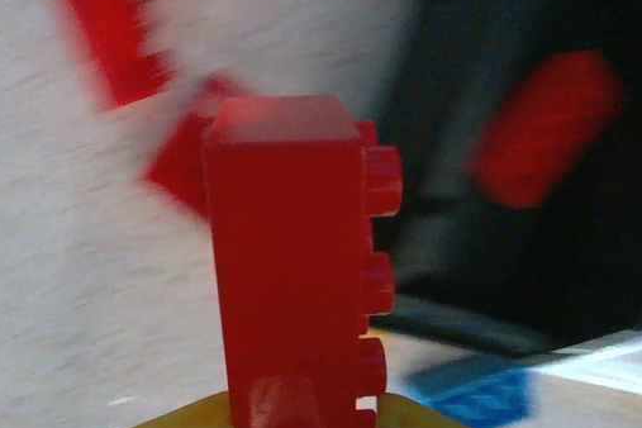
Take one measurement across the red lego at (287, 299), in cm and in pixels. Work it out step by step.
Actual size ≈ 2.5 cm
Opposite edges: (220, 305), (393, 292)
Size in the image = √((393 − 220)² + (305 − 292)²) = 173 px
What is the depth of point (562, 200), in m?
0.228
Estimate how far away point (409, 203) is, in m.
0.147
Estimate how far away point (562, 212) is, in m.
0.227
